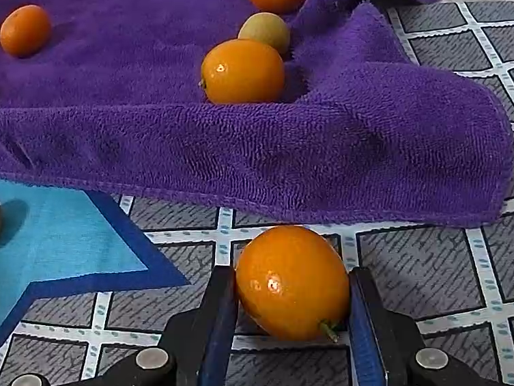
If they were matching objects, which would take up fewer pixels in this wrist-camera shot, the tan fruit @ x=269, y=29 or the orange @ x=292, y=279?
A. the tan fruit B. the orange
A
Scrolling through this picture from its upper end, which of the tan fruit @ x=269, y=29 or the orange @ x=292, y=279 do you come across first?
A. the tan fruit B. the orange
A
